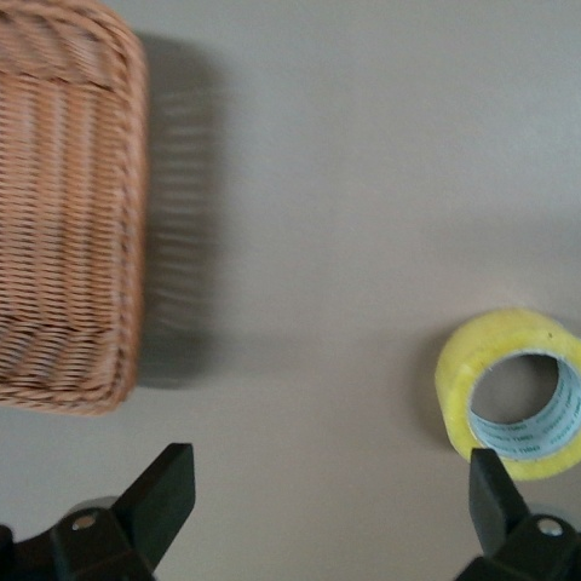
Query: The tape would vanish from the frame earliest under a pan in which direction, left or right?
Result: left
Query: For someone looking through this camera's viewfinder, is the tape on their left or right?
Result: right
